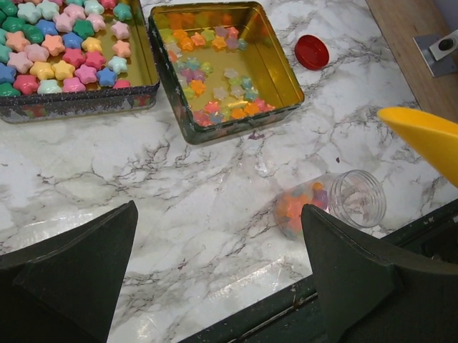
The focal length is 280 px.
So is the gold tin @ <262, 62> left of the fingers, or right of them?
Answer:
That's right.
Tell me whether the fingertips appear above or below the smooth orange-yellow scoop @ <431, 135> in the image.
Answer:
The fingertips appear below the smooth orange-yellow scoop @ <431, 135> in the image.
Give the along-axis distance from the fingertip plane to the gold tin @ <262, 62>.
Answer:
Roughly 33.4 centimeters.
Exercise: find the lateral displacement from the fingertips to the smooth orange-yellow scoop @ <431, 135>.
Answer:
Something like 13.9 centimeters to the right.
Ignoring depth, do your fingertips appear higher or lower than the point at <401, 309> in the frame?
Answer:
In the frame, the fingertips appear higher than the point at <401, 309>.
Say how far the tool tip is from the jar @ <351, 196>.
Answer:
Estimated at 19.2 centimeters.
